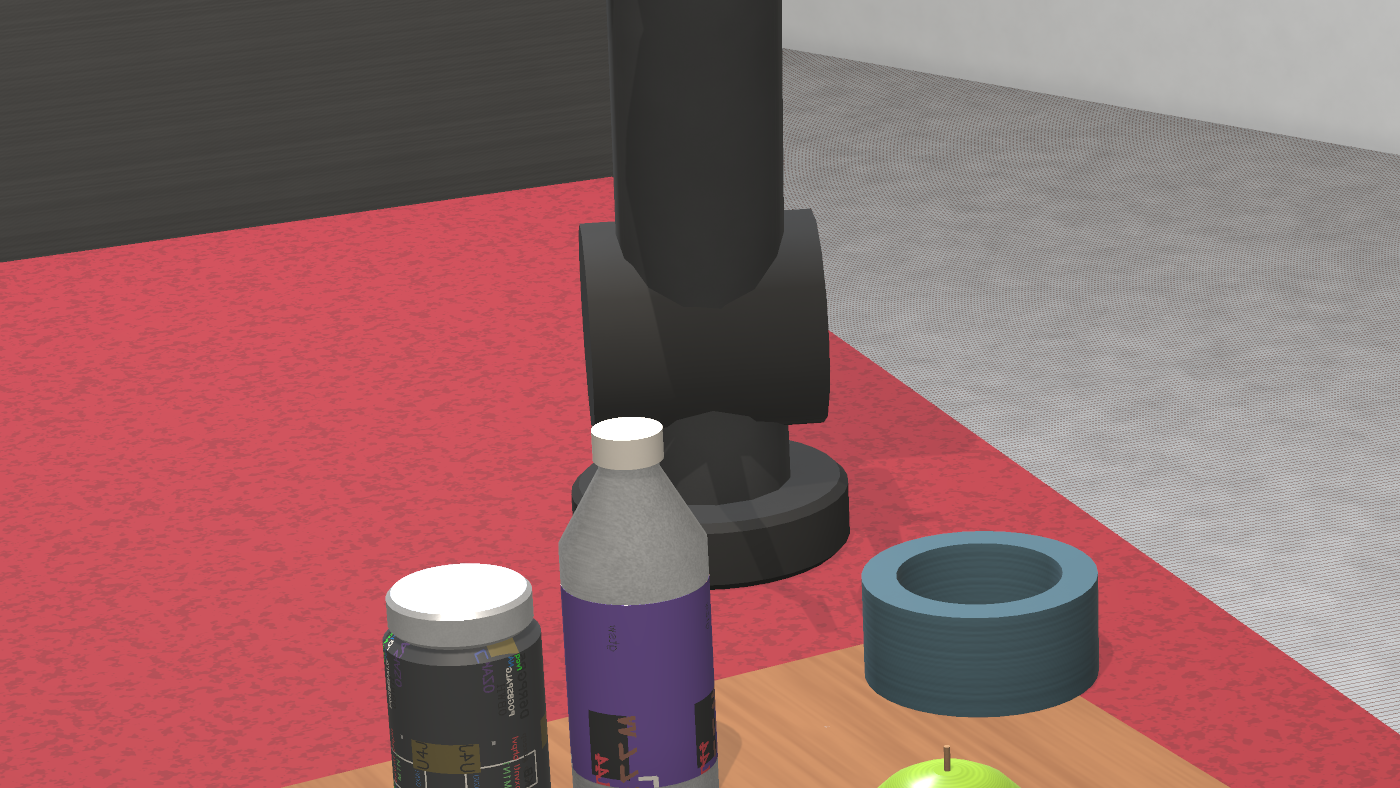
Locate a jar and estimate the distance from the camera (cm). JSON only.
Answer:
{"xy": [465, 680], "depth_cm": 143.0}

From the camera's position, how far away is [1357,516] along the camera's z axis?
397.0 centimetres

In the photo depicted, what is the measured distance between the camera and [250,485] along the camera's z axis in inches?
77.52

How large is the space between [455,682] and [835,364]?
2.376 ft

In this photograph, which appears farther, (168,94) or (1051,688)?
(168,94)

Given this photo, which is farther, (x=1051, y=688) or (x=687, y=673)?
(x=1051, y=688)

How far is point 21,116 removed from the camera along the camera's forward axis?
2.378 meters

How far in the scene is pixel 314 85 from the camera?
2442 millimetres

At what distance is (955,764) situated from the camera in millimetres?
1423

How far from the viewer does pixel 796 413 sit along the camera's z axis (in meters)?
1.800

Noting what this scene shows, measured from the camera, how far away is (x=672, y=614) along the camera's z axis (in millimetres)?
1521

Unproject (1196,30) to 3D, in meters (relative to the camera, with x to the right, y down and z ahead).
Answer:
(0.757, -0.554, 5.560)

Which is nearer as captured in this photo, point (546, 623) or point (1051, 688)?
point (1051, 688)

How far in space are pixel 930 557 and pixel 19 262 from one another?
0.908m

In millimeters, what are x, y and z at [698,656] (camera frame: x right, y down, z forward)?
(-1, 111, 1537)

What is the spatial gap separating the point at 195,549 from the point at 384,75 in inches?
25.58

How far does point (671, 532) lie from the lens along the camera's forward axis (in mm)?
1518

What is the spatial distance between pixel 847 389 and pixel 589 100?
1.664 ft
